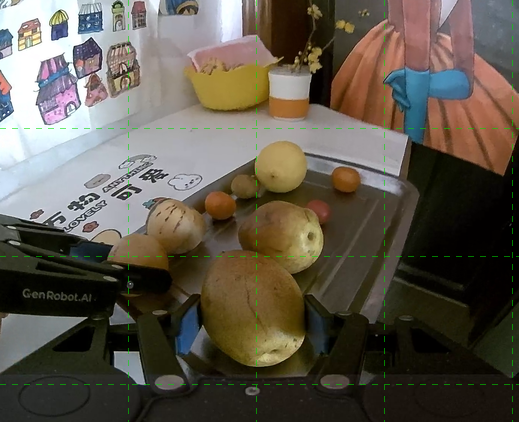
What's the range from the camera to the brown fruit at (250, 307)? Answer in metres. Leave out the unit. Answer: 0.11
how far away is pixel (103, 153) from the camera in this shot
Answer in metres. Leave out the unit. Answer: 0.42
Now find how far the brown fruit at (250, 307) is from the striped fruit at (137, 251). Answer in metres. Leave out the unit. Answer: 0.10
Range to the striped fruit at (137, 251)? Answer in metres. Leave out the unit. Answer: 0.18
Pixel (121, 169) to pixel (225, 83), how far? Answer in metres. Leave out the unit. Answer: 0.26
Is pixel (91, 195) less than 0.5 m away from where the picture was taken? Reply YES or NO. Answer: YES
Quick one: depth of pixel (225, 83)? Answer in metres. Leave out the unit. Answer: 0.50
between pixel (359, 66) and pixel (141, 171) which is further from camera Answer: pixel (359, 66)
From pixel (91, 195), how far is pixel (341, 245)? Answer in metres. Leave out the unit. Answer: 0.30
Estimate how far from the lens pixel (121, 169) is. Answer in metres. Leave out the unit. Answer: 0.37
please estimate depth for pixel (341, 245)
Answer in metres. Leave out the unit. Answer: 0.23
